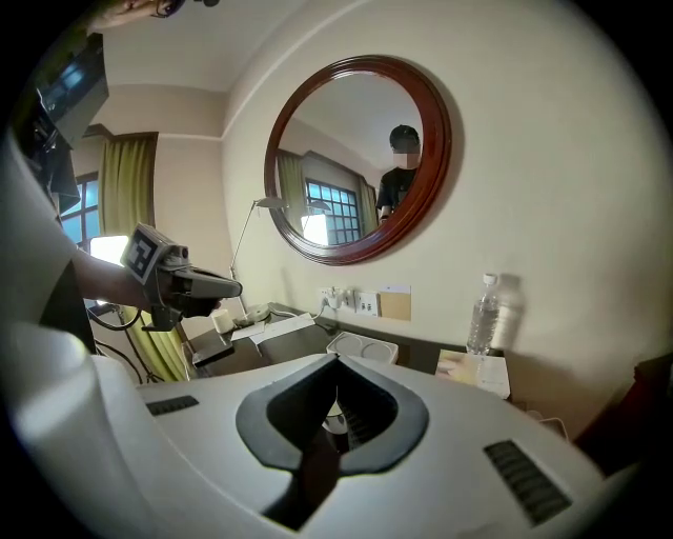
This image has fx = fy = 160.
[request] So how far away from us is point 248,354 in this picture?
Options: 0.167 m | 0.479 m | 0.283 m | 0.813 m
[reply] 0.479 m
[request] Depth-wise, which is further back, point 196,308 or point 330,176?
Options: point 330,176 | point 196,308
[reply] point 330,176
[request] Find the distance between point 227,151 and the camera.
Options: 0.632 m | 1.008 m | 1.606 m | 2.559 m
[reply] 1.008 m
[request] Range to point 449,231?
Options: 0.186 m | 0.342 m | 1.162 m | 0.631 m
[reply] 0.342 m
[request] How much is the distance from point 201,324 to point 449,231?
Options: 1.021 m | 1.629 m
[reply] 1.629 m
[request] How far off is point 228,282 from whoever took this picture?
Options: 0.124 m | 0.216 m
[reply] 0.216 m
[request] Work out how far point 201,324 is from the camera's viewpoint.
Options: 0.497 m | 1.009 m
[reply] 1.009 m
